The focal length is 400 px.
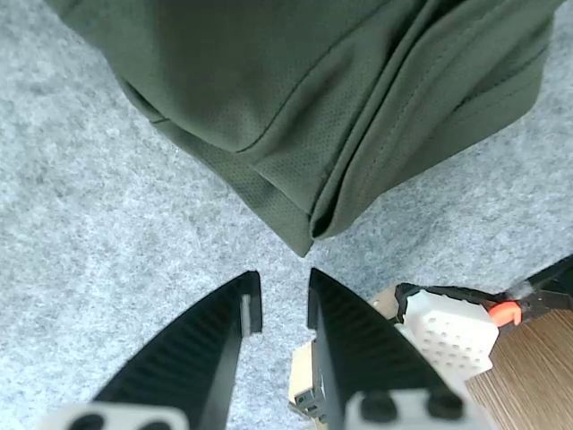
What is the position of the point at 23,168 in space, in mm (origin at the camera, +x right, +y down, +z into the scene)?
(-90, -16, 139)

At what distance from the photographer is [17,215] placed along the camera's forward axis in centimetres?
14.9

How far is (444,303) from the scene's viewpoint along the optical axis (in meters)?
0.215

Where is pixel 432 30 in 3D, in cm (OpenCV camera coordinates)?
(4.5, -5.7, 12.4)

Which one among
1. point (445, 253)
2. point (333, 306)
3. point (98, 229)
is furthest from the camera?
point (445, 253)

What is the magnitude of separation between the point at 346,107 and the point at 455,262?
11.7cm

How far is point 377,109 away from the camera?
5.40 inches

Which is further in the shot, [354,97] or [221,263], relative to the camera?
[221,263]

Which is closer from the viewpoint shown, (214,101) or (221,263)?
(214,101)

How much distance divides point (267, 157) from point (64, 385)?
0.169 metres

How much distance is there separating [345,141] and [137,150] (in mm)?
73

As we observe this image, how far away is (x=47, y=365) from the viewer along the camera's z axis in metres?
0.201

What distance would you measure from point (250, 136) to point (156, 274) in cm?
8.1

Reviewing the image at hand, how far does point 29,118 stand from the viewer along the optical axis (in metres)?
0.130

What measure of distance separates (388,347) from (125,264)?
0.122 metres

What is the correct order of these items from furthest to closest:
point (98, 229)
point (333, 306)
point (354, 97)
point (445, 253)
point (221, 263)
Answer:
point (445, 253)
point (221, 263)
point (98, 229)
point (354, 97)
point (333, 306)

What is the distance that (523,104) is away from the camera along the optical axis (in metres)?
0.150

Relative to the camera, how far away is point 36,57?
0.394 ft

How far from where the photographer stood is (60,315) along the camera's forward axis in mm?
182

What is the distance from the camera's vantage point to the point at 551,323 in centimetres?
36.7

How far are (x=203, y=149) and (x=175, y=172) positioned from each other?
0.053 ft

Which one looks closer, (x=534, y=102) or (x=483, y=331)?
(x=534, y=102)

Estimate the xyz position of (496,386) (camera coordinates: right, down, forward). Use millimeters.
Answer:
(185, 149, 355)
